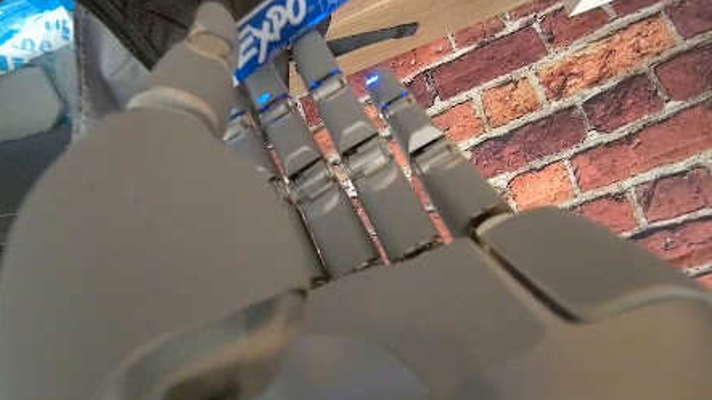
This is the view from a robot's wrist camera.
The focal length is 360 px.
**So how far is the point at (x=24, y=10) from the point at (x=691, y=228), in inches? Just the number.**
31

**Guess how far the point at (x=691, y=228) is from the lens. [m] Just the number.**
0.56

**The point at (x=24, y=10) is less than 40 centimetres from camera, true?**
yes

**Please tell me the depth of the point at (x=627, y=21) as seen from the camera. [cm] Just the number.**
59

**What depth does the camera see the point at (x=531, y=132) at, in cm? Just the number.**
61

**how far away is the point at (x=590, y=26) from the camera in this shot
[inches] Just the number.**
23

